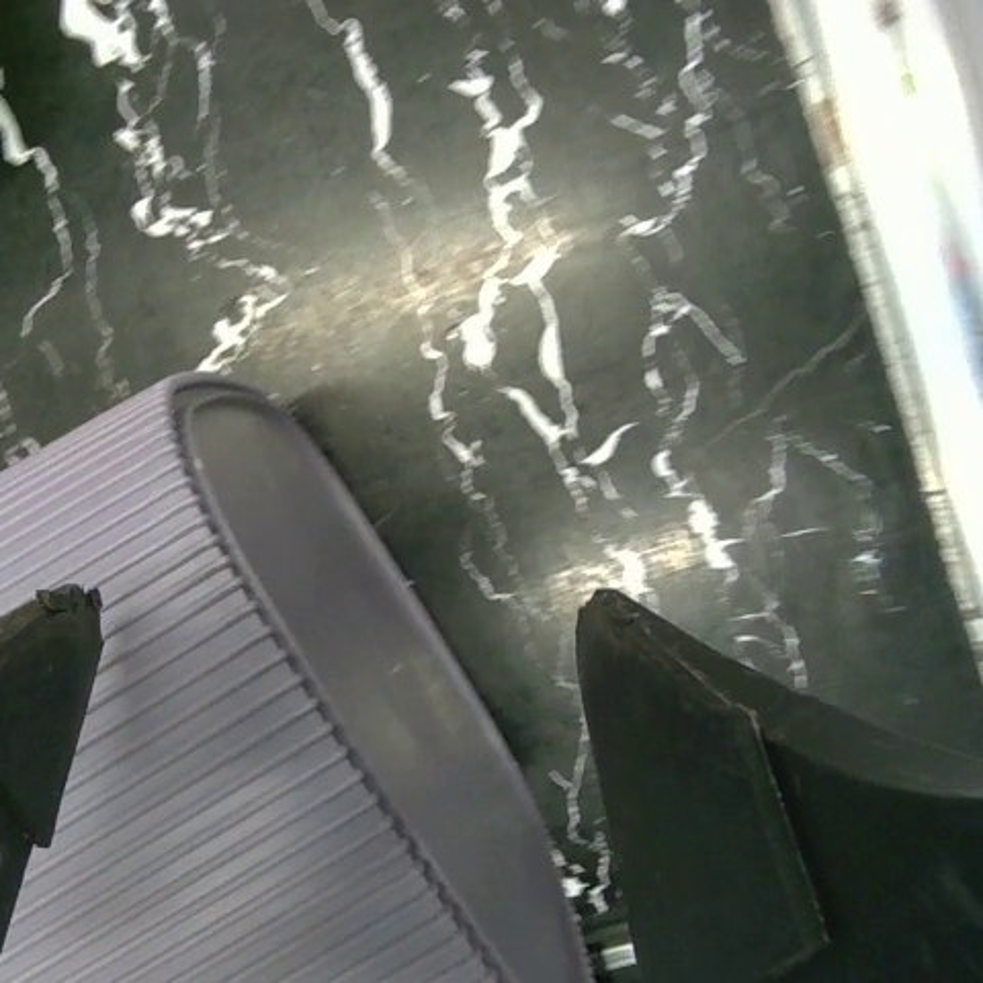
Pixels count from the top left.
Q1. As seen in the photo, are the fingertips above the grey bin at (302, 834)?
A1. Yes.

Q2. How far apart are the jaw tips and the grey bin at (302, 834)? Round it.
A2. Roughly 2 in.

